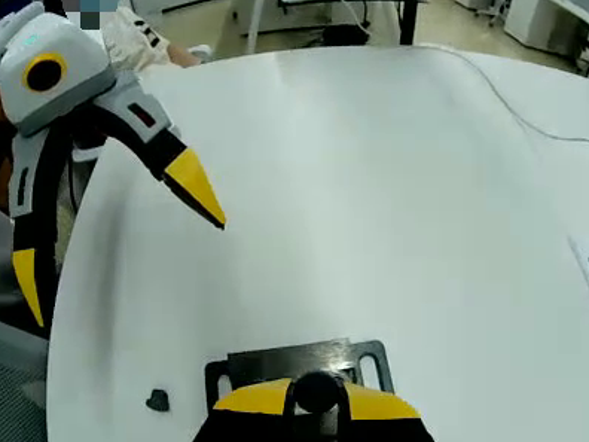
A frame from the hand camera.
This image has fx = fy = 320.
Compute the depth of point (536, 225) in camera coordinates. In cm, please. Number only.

27.0

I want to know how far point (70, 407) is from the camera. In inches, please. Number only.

7.6

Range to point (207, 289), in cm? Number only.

25.7

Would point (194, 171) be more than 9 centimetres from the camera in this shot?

yes

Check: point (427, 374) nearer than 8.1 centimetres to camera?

no

